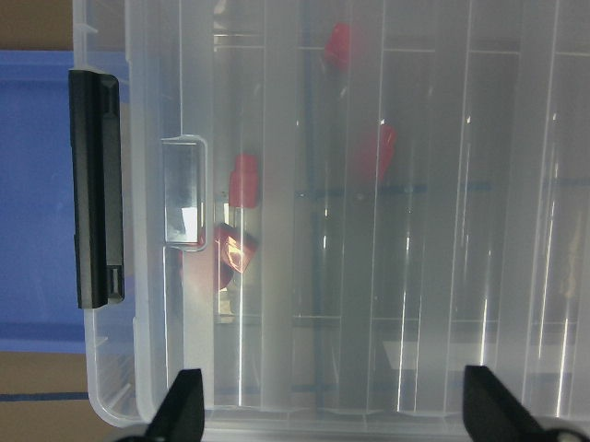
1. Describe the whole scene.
A transparent, ribbed plastic container fills most of the view, with several small red objects visible through it. A flat blue surface lies to the left, with brown areas above and below it. Two dark gripper tips show at the bottom edge.
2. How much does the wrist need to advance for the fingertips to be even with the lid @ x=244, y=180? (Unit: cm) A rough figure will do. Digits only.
15
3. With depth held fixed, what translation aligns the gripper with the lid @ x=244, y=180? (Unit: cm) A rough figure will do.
5 to the left, 7 up
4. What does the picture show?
A clear ribbed plastic container with a few small red items visible through it, seen from above with dark gripper tips at the bottom edge.
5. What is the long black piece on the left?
A plastic latch or handle
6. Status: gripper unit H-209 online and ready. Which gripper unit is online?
H-209
